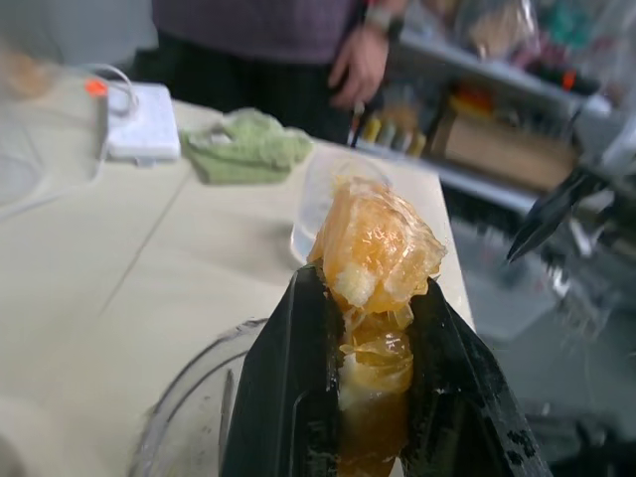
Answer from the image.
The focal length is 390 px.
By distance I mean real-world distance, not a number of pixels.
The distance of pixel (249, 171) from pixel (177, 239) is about 0.168 m.
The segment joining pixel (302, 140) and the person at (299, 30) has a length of 0.183 m.
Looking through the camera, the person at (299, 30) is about 0.647 m away.
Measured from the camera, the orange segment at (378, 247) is 0.071 m away.
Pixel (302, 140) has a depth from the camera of 0.662 m.
